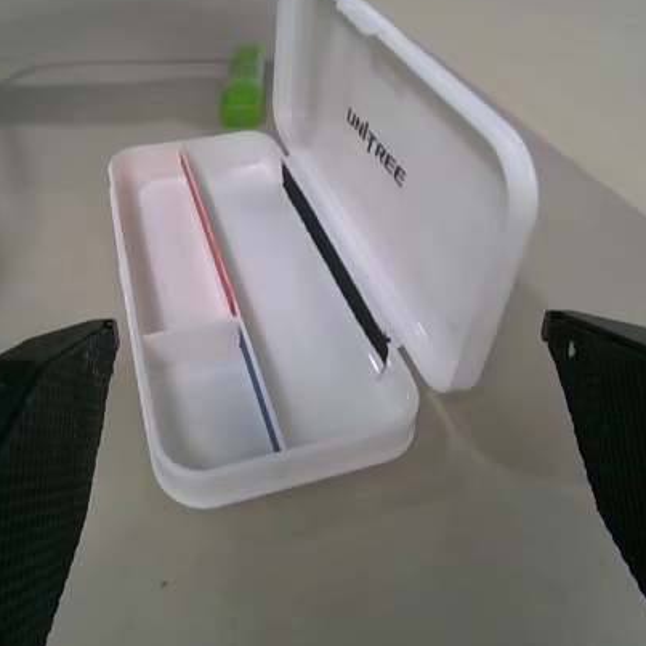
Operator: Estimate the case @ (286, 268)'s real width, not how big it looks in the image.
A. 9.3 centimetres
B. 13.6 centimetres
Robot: B
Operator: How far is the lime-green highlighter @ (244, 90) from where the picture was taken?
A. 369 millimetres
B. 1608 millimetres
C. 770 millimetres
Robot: A
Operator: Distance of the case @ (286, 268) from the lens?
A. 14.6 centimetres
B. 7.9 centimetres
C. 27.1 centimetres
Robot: C
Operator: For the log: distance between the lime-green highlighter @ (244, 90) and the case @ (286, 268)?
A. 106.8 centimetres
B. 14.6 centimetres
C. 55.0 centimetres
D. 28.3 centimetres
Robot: B
